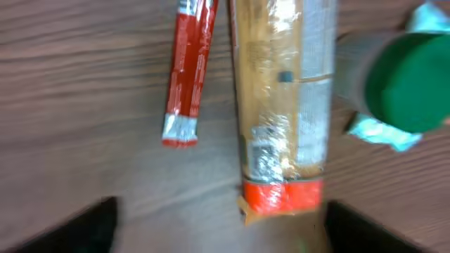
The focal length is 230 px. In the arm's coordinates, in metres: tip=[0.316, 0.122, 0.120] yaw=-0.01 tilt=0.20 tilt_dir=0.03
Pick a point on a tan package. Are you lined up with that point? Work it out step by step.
Tan package: at (285, 106)
Spot straight below the gripper: (197, 109)
Error right in the picture ≈ 0.071 m
Error up in the picture ≈ 0.008 m
Picture right, in the arm's axes = (cos(yaw), sin(yaw)) = (cos(-0.01), sin(-0.01)) = (1.000, -0.010)
Picture up, in the arm's axes = (-sin(yaw), cos(yaw)) = (0.010, 1.000)
Move = error right × picture right + error up × picture up = 0.071 × (1.000, -0.010) + 0.008 × (0.010, 1.000) = (0.071, 0.007) m
Target = tip + move = (0.316, 0.122) + (0.071, 0.007) = (0.387, 0.129) m
Distance to move = √(0.071² + 0.007²) = 0.071 m
Lined up (within 0.02 m)? 0.071 ≥ 0.02, so no
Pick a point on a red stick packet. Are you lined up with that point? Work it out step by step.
Red stick packet: at (186, 70)
Spot straight below the gripper: (197, 109)
Error right in the picture ≈ -0.007 m
Error up in the picture ≈ 0.035 m
Picture right, in the arm's axes = (cos(yaw), sin(yaw)) = (cos(-0.01), sin(-0.01)) = (1.000, -0.010)
Picture up, in the arm's axes = (-sin(yaw), cos(yaw)) = (0.010, 1.000)
Move = error right × picture right + error up × picture up = -0.007 × (1.000, -0.010) + 0.035 × (0.010, 1.000) = (-0.007, 0.035) m
Target = tip + move = (0.316, 0.122) + (-0.007, 0.035) = (0.309, 0.157) m
Distance to move = √((-0.007)² + 0.035²) = 0.036 m
Lined up (within 0.02 m)? 0.036 ≥ 0.02, so no
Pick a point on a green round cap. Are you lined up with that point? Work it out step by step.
Green round cap: at (411, 81)
Spot straight below the gripper: (197, 109)
Error right in the picture ≈ 0.129 m
Error up in the picture ≈ 0.038 m
Picture right, in the arm's axes = (cos(yaw), sin(yaw)) = (cos(-0.01), sin(-0.01)) = (1.000, -0.010)
Picture up, in the arm's axes = (-sin(yaw), cos(yaw)) = (0.010, 1.000)
Move = error right × picture right + error up × picture up = 0.129 × (1.000, -0.010) + 0.038 × (0.010, 1.000) = (0.129, 0.037) m
Target = tip + move = (0.316, 0.122) + (0.129, 0.037) = (0.445, 0.159) m
Distance to move = √(0.129² + 0.037²) = 0.134 m
Lined up (within 0.02 m)? 0.134 ≥ 0.02, so no
